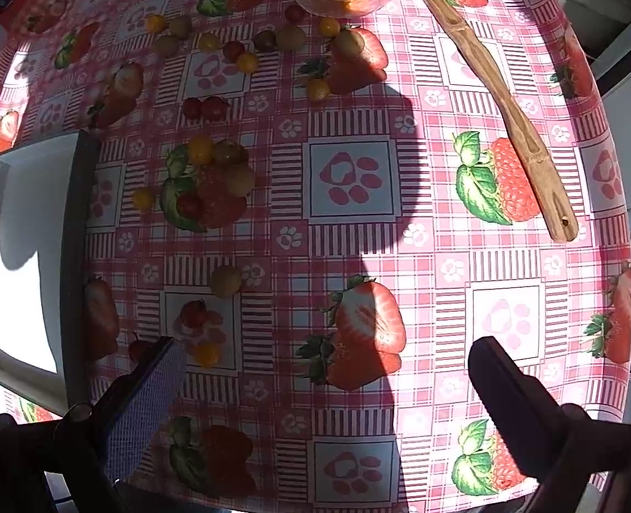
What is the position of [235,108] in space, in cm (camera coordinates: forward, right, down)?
(27.8, -7.4, -13.3)

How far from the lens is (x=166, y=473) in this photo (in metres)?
0.254

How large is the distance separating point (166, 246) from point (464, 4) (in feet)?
1.294

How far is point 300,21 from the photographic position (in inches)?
10.97

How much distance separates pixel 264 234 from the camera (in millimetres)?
264

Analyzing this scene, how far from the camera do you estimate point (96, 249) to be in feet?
0.925

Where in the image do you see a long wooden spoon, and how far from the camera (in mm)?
[491, 78], 245 mm

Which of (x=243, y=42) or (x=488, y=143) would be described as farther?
(x=243, y=42)

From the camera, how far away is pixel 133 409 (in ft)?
0.240

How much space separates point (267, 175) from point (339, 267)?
0.310ft

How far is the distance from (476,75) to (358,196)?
0.169 meters

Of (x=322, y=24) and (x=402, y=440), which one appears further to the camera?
(x=322, y=24)

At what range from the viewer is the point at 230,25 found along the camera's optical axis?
289 mm

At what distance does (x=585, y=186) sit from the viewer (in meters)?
0.226

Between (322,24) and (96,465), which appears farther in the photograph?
(322,24)

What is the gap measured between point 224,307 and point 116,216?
14.4cm

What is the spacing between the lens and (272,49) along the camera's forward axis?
0.273 meters

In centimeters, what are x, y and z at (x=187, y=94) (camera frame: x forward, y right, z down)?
(28.5, -12.7, -15.7)
